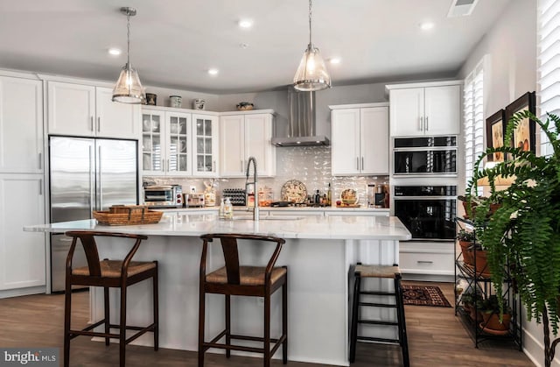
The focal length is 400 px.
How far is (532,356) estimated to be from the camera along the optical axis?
107 inches

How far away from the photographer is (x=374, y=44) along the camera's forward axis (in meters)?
4.14

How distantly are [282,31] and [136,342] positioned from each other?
9.75 feet

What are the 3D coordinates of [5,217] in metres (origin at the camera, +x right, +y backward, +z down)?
(-3.05, -4.41, 0.38)

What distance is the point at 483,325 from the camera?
3.06 metres

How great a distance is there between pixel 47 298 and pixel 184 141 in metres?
2.61

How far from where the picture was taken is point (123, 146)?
4.96m

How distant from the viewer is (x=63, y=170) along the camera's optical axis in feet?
15.0

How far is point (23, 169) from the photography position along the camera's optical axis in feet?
14.7

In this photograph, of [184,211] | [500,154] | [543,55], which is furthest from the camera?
[184,211]

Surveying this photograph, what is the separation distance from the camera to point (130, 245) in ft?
9.89

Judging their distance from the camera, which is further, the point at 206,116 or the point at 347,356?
the point at 206,116

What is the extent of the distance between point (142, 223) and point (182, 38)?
200 centimetres

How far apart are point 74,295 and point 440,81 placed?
521 cm

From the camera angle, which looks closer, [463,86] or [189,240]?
[189,240]

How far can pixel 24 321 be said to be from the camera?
11.7ft

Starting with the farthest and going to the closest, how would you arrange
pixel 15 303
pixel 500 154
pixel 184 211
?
pixel 184 211, pixel 15 303, pixel 500 154

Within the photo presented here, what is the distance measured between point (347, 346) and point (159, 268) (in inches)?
56.8

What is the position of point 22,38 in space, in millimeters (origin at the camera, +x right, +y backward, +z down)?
(-2539, -3904, -1423)

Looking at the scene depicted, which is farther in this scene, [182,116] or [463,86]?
[182,116]

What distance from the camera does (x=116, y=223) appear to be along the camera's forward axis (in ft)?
9.29

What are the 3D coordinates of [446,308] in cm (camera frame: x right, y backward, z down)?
(163, -388, 122)

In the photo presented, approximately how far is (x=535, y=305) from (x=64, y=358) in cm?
275
